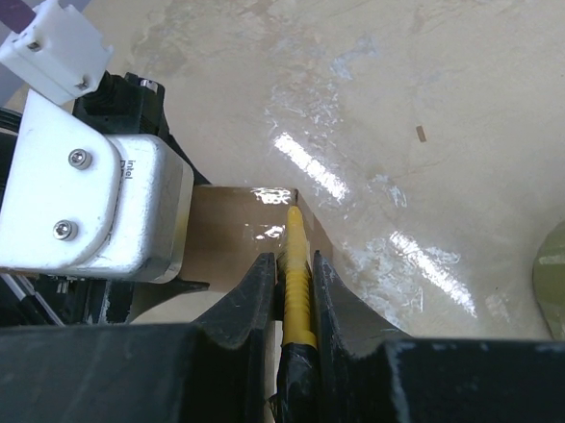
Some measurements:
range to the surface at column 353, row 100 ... 0.42 m
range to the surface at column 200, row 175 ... 0.25 m
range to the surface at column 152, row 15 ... 0.50 m
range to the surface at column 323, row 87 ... 0.43 m
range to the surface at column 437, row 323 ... 0.36 m
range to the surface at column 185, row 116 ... 0.47 m
